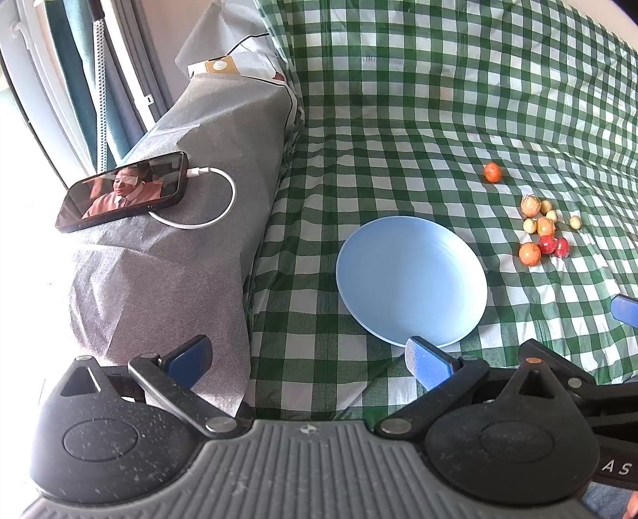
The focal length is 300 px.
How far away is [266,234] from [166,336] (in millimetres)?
237

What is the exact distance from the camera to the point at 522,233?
400 millimetres

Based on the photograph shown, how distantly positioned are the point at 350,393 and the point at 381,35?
2.087 ft

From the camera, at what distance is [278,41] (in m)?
0.459

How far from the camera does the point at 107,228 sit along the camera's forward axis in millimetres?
228

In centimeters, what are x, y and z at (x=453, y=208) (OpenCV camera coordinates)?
(23.3, -9.4, 43.9)

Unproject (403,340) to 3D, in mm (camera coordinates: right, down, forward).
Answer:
(101, 81, 307)

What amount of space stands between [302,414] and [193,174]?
26.2 centimetres

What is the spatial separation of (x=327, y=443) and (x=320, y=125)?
0.629 m

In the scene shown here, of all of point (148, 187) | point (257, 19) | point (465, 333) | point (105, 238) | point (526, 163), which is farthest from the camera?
point (526, 163)

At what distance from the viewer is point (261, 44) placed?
0.489 meters

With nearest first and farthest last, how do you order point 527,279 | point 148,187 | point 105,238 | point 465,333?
point 105,238 → point 148,187 → point 465,333 → point 527,279

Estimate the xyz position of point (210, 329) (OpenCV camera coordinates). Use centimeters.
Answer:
(-8.6, 5.5, 24.1)

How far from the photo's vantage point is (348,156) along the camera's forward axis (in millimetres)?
521

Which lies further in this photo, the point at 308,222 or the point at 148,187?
the point at 308,222

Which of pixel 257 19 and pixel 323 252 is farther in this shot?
pixel 257 19

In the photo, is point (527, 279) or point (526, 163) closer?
point (527, 279)

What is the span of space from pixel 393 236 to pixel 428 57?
43.4 cm

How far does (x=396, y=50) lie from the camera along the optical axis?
0.479 m

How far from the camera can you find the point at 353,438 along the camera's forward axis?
5.5 cm

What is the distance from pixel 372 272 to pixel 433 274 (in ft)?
0.268

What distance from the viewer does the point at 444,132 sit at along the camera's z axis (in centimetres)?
55.8

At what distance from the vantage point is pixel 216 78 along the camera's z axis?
407 mm
